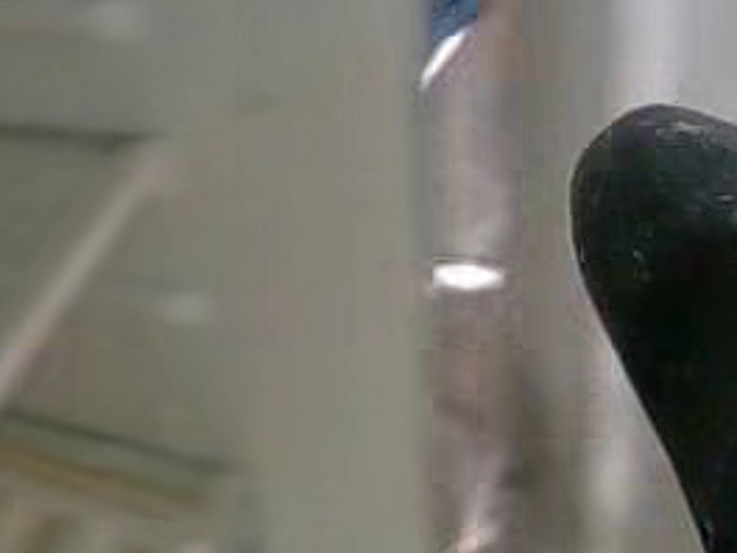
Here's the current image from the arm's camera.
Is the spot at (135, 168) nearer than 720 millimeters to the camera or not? Yes.
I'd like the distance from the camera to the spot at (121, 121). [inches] Its depth is about 14.0 inches.
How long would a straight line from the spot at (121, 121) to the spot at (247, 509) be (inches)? Straight line: 8.0 inches.
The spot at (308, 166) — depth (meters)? Somewhere near 0.353 meters.
